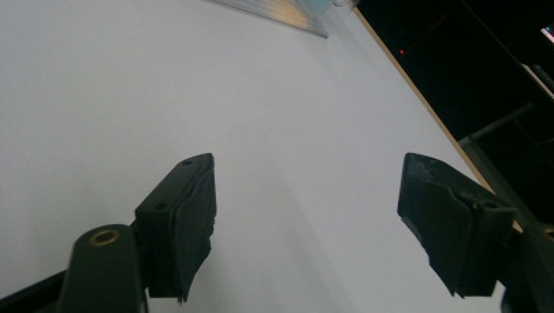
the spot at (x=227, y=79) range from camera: 20.9 centimetres
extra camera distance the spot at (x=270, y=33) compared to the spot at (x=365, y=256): 8.8 centimetres
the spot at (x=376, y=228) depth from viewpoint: 21.4 centimetres
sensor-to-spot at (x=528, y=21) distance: 124.8 centimetres
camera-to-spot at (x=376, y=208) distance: 22.6 centimetres
